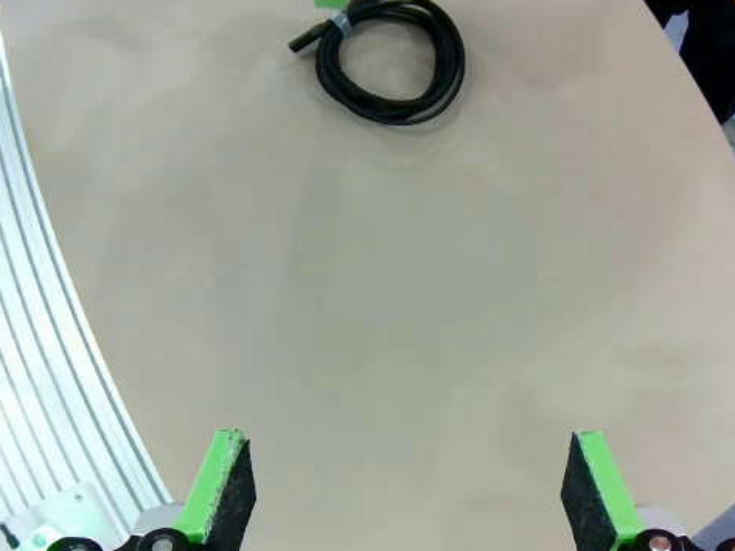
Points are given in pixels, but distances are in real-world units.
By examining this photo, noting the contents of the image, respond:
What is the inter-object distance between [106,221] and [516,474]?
1.322 ft

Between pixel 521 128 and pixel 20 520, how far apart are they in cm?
69.5

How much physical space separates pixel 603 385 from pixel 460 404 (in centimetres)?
12.4

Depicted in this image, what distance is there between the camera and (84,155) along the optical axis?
1.497 ft

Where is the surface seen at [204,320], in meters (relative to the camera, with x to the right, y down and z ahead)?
(-0.131, 0.035, 0.442)

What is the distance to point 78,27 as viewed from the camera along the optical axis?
47.0 cm

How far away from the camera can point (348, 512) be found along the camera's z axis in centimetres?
42.7

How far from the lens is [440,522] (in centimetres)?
42.7

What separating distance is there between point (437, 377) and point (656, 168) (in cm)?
27.2

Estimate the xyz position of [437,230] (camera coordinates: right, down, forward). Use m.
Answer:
(0.056, -0.036, 0.452)

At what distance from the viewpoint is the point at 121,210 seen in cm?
45.1

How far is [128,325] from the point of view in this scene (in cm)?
44.1

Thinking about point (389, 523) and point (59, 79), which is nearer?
point (389, 523)

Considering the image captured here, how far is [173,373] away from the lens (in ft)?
1.435

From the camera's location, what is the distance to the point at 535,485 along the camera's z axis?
0.431 meters

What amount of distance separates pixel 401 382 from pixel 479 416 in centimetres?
6.8

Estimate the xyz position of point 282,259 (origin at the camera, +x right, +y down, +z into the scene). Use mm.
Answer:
(-68, -13, 448)

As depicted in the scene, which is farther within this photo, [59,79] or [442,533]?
[59,79]

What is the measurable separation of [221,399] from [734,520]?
1532mm

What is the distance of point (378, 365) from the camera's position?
440 mm
